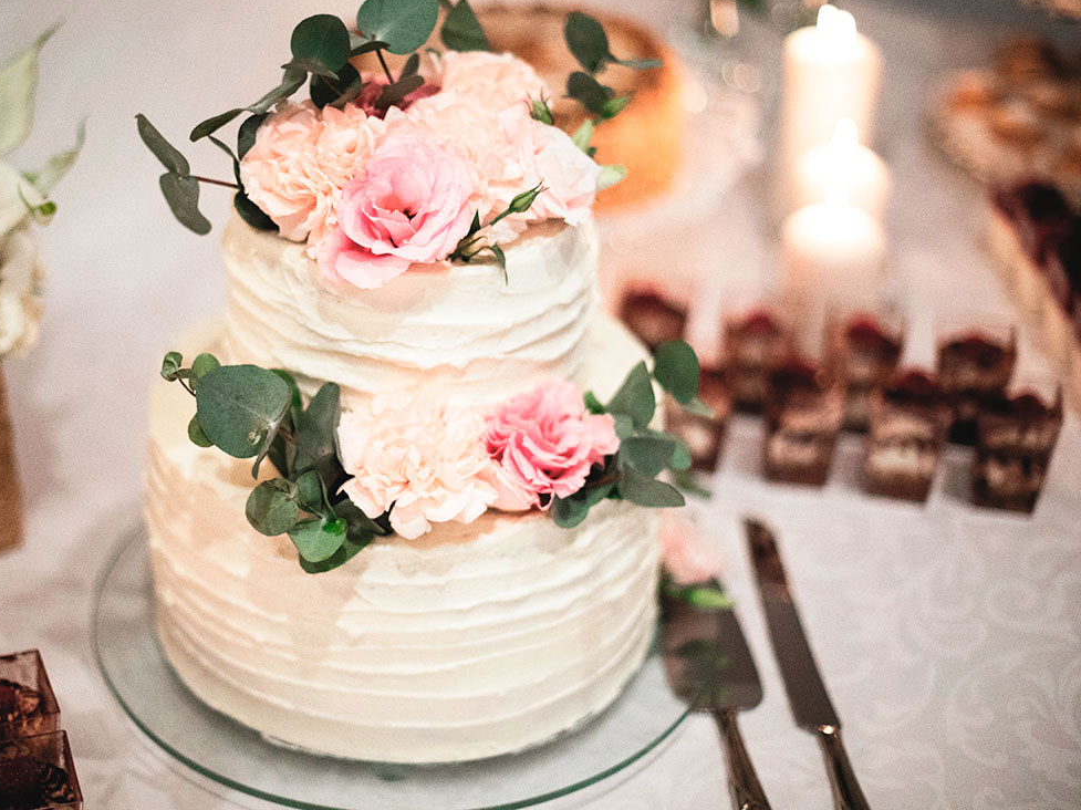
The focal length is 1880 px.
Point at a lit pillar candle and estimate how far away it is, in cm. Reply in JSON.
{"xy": [827, 83], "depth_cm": 132.0}
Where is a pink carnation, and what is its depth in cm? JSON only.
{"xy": [398, 211], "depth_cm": 78.0}
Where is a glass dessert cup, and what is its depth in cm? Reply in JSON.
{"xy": [1016, 445], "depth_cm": 105.1}
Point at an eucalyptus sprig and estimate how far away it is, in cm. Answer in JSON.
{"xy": [287, 445], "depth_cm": 80.9}
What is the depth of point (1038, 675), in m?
0.959
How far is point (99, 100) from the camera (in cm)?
119.7
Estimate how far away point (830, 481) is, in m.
1.106
